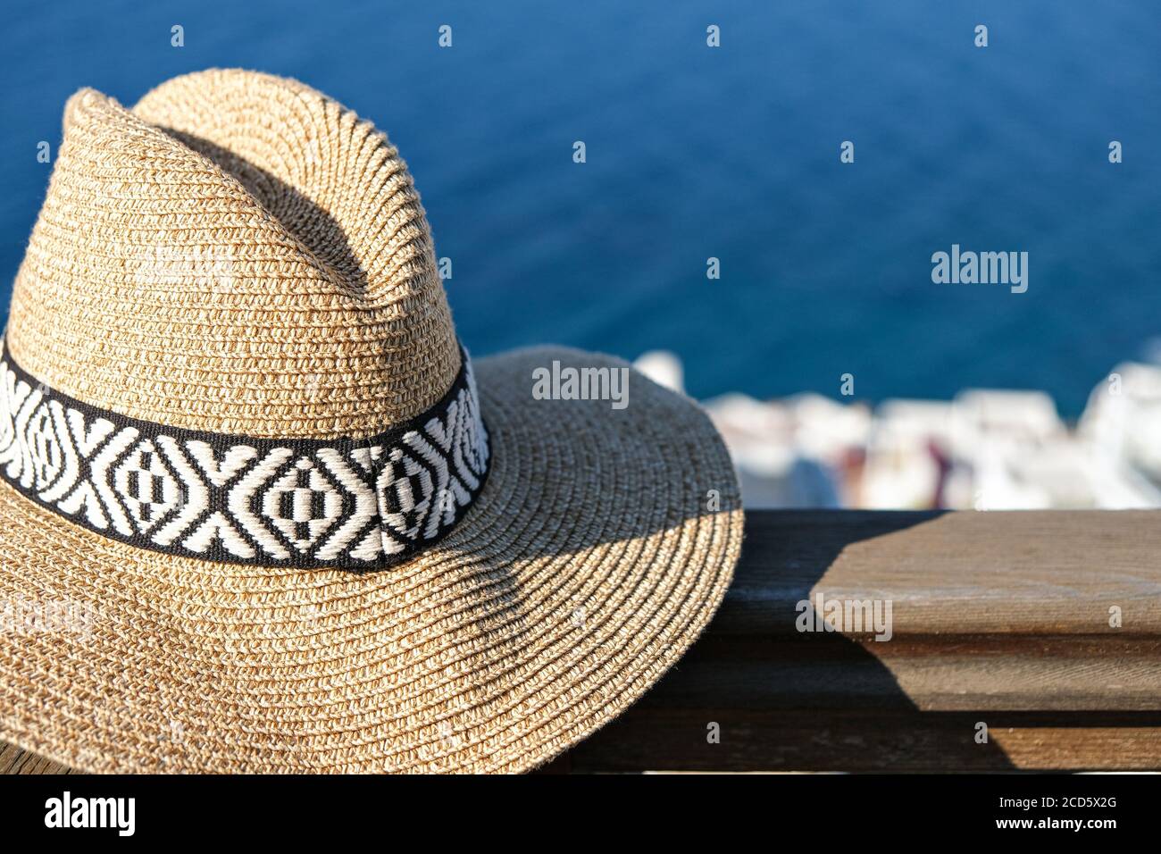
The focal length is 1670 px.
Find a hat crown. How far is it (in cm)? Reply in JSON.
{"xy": [232, 266], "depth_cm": 65.1}
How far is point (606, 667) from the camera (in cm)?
69.4
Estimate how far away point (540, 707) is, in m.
0.677
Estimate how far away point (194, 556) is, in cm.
66.8
